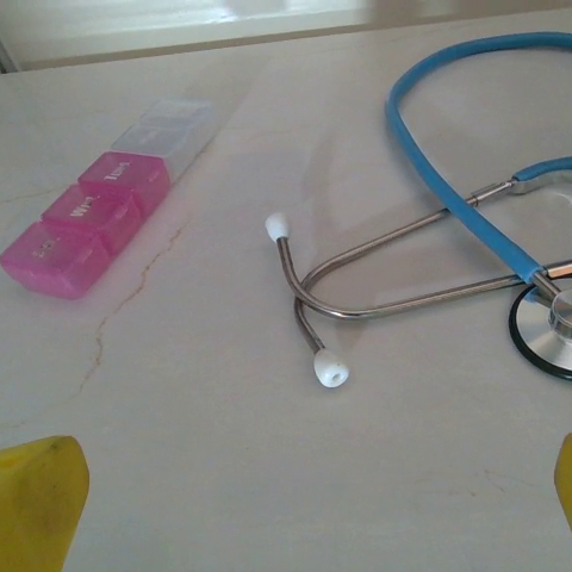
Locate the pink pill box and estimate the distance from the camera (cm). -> (x=84, y=215), 22.7 cm
